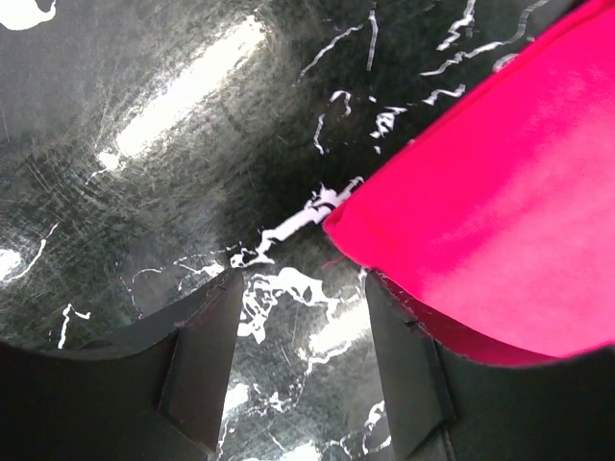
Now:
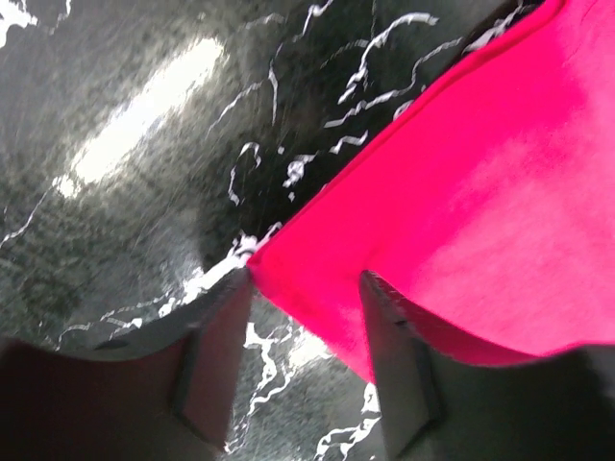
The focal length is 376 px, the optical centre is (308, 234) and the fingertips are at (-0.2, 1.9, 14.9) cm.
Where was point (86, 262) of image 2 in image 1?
[165, 204]
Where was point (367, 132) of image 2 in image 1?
[464, 86]
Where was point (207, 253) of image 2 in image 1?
[284, 203]
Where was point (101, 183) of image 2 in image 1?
[189, 123]
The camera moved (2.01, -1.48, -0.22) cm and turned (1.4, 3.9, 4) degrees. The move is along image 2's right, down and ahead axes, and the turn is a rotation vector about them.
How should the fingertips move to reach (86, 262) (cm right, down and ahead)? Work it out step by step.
Same point in image 1: (165, 204)
Lens distortion: small
With the camera's turn undone = (165, 204) rotated by (-1.4, -3.9, -4) degrees = (134, 224)
Parallax in x = 134 - 86 = 48 px
Pixels from centre = 134 - 308 = -174 px
Depth = (focal length * move right - pixels from centre * move ahead) / parallax = (376 * 2.01 - (-174) * (-0.22)) / 48 = (755.76 - 38.28) / 48 = 717.48 / 48 = 14.9 cm
Right of the camera ~ -8.9 cm
Down from the camera ~ 1.2 cm
Offset = (right, down, depth) - fingertips = (-8.9, 1.2, 14.9) - (-0.2, 1.9, 14.9) = (-8.7, -0.7, 0.0) cm
Between the fingers? no
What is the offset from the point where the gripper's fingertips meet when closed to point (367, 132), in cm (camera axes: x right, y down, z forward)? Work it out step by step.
Same point in image 1: (464, 86)
Lens distortion: small
With the camera's turn undone = (464, 86) rotated by (-1.4, -3.9, -4) degrees = (424, 91)
Parallax in x = 424 - 367 = 57 px
Pixels from centre = 424 - 308 = 116 px
Depth = (focal length * move right - pixels from centre * move ahead) / parallax = (376 * 2.01 - 116 * (-0.22)) / 57 = (755.76 - (-25.52)) / 57 = 781.28 / 57 = 13.7 cm
Right of the camera = (x - centre x) * depth / focal length = (367 - 308) * 13.7 / 376 = 2.1 cm
Down from the camera = (y - centre y) * depth / focal length = (132 - 234) * 13.7 / 376 = -3.7 cm
Offset = (right, down, depth) - fingertips = (2.1, -3.7, 13.7) - (-0.2, 1.9, 14.9) = (2.3, -5.6, -1.2) cm
Between the fingers? no
